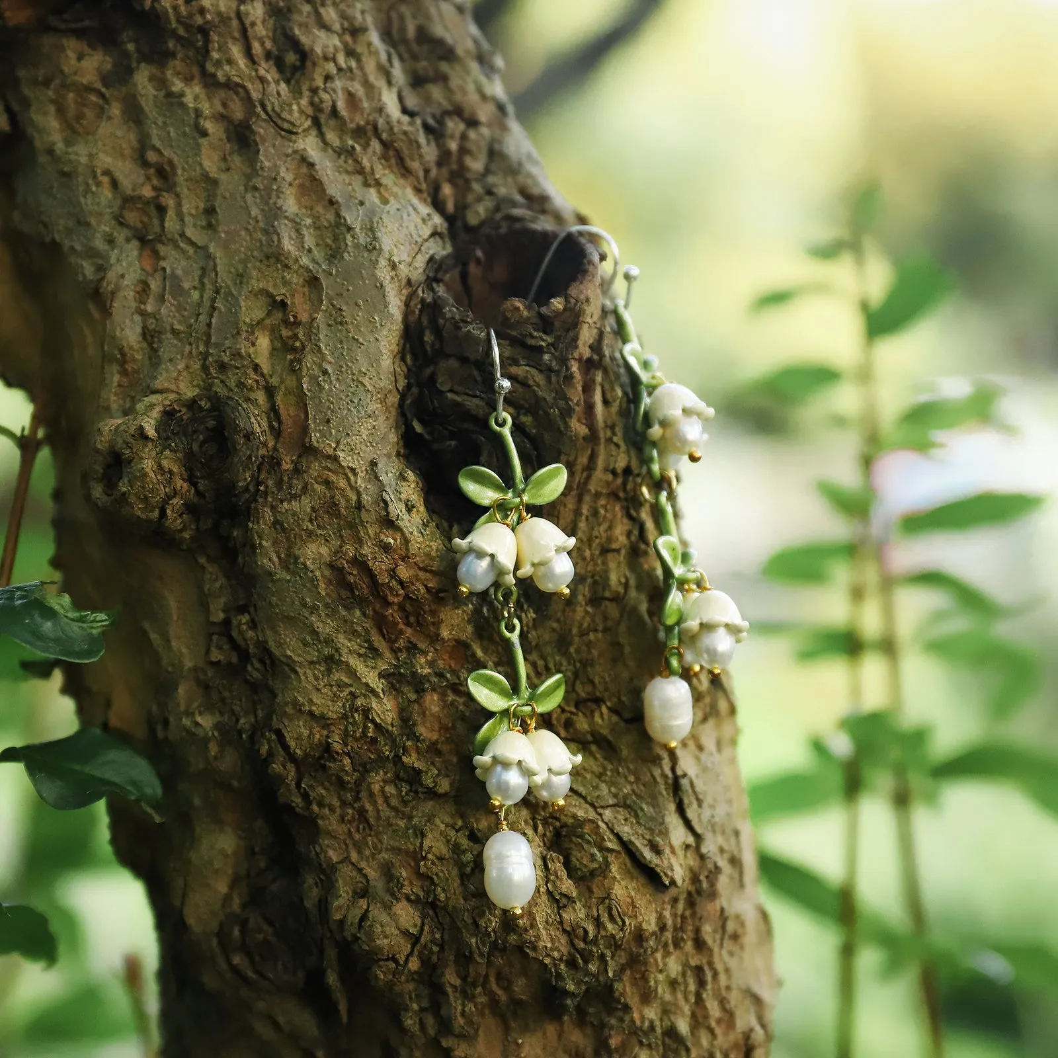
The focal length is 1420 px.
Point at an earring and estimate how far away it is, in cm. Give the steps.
Pixel: (516, 707)
Opposite edges: (490, 330), (520, 914)
Apparent span = sqrt((520 - 490)^2 + (914 - 330)^2) = 585 px
True span ≈ 7.3 cm
Distance from the camera = focal length * true span / apparent span = 1420 * 7.3 / 585 = 17.7 cm
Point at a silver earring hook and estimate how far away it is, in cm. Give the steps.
Pixel: (586, 232)
Opposite edges: (532, 282), (616, 243)
Apparent span = sqrt((616 - 532)^2 + (282 - 243)^2) = 93 px
True span ≈ 1.3 cm
Distance from the camera = focal length * true span / apparent span = 1420 * 1.3 / 93 = 19.8 cm
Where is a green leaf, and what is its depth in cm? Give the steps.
Pixel: (971, 512)
Opposite edges: (900, 526), (1042, 500)
Apparent span = sqrt((1042 - 900)^2 + (526 - 500)^2) = 144 px
True span ≈ 2.4 cm
Distance from the camera = focal length * true span / apparent span = 1420 * 2.4 / 144 = 23.7 cm
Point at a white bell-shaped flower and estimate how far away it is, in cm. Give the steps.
Pixel: (677, 423)
Opposite edges: (674, 382), (675, 467)
Apparent span = sqrt((675 - 674)^2 + (467 - 382)^2) = 85 px
True span ≈ 1.1 cm
Distance from the camera = focal length * true span / apparent span = 1420 * 1.1 / 85 = 18.4 cm
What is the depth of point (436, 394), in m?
0.19
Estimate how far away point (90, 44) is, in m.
0.20
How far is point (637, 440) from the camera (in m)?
0.19
